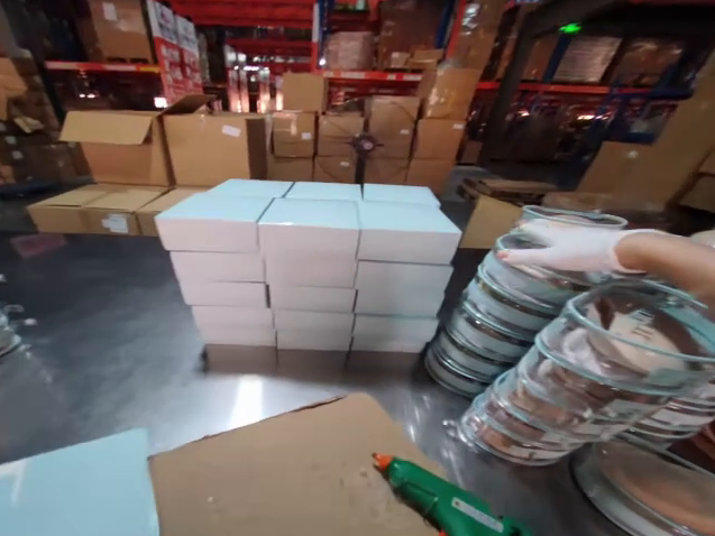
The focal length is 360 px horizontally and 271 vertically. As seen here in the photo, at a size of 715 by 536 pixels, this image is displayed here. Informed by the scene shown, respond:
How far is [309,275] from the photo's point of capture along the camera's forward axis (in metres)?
0.54

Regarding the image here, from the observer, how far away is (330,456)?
0.44m

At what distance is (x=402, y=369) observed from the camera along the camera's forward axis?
69.4 centimetres

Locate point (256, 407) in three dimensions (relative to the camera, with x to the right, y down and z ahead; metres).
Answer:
(-0.164, 0.302, 0.539)

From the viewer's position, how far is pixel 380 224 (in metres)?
0.52

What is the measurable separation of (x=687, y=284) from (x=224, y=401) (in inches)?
23.22

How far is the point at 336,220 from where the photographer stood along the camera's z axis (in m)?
0.52

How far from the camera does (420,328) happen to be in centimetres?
62.6

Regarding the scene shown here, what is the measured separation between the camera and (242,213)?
0.52 meters

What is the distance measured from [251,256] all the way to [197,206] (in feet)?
0.45

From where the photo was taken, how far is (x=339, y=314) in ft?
1.97

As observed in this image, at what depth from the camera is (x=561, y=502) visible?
474 millimetres

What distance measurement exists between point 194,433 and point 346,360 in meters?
0.32

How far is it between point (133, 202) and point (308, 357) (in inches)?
71.14

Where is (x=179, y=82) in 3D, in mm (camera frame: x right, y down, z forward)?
(-3811, -5211, 7669)

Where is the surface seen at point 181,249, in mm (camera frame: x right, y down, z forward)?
(-258, -37, 499)

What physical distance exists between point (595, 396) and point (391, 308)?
29.7 cm

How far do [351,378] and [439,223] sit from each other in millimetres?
427
